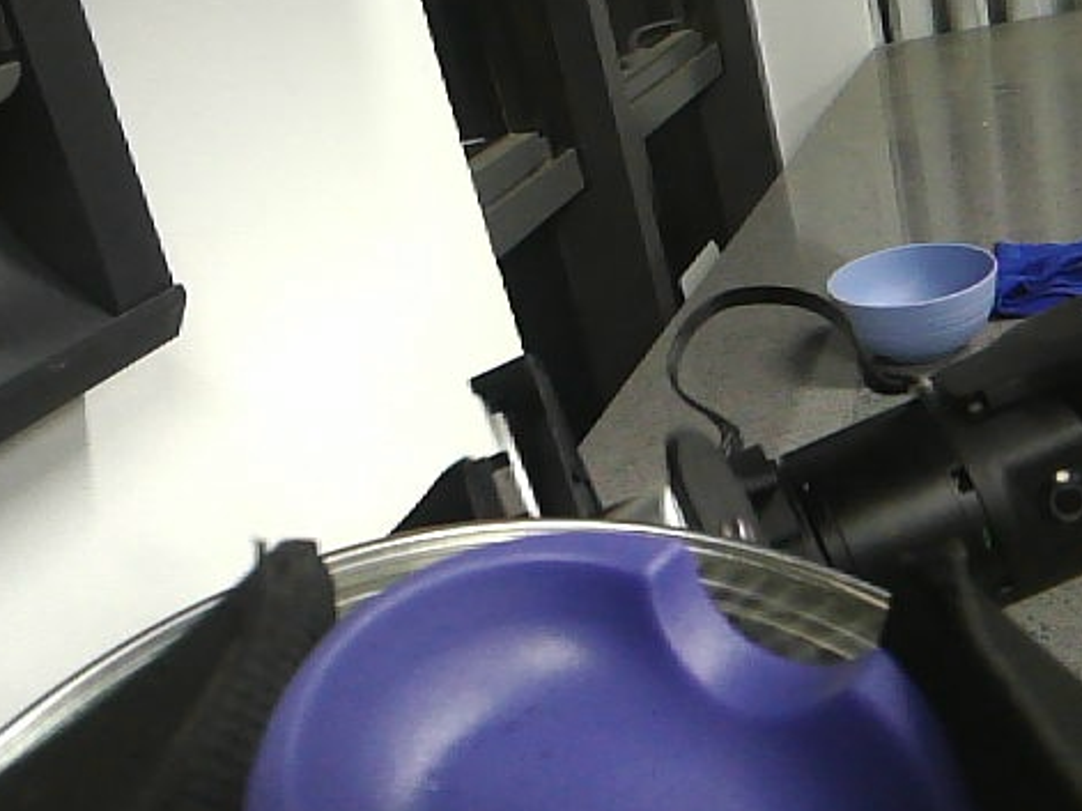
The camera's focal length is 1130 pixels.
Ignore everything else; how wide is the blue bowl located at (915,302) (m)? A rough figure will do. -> Best guess: 0.12 metres.
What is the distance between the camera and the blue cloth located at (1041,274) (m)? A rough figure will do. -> It's 1.04 metres away.
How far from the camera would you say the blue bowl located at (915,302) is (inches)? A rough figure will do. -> Looks like 40 inches.
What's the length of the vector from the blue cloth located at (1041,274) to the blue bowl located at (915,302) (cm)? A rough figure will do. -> Close to 12 centimetres.
